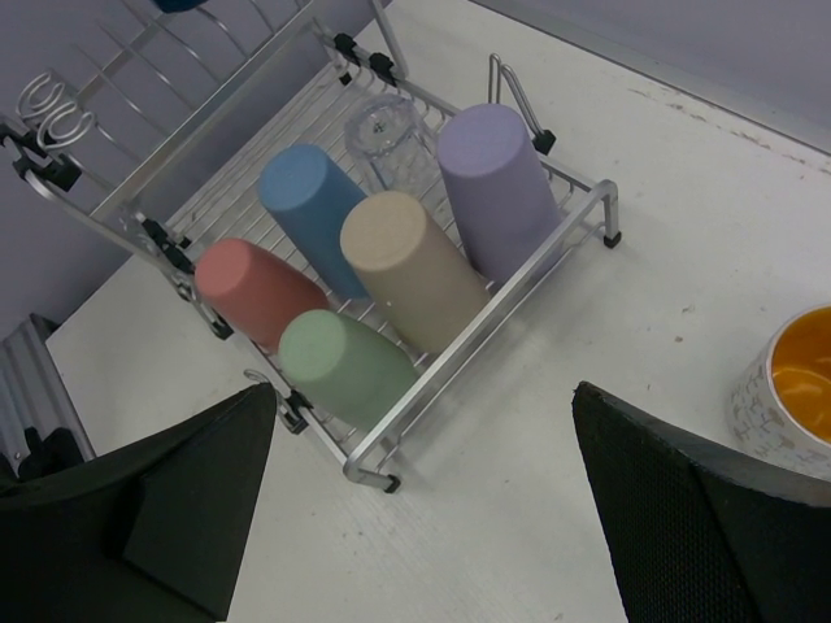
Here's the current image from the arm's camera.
After a 180-degree roll of the camera about its lens axis, is the pink cup at (243, 282) pictured to the left or right of the orange-lined mug at (797, 373)?
=> right
Which way would a fan aimed from the orange-lined mug at (797, 373) at the pink cup at (243, 282) push the air, right or left as seen by the camera?
=> left
If the camera had to face the dish rack at (56, 120) squarely, which way would it rotate, left or right?
=> left
